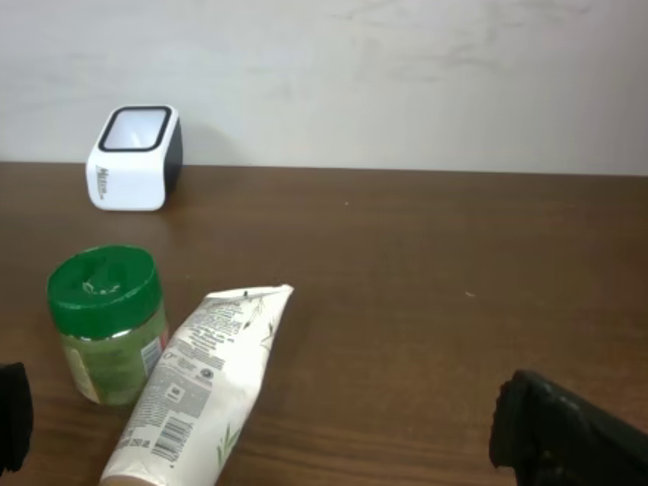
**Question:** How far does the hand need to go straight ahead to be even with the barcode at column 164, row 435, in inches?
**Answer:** 3.8

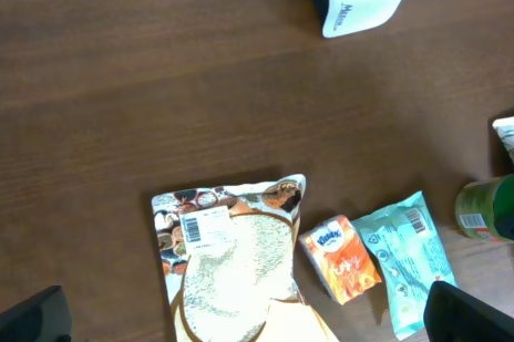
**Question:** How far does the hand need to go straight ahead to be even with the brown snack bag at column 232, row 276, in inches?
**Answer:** 7.8

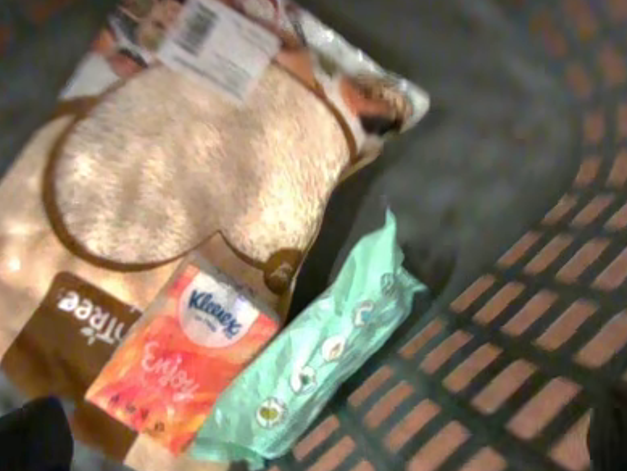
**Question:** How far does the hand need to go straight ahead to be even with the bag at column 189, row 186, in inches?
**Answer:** 6.5

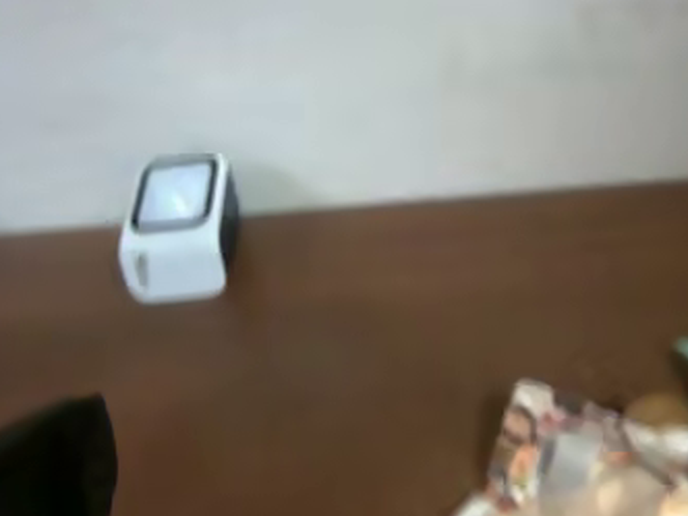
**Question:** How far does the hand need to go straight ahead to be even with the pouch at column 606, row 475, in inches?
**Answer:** 7.3

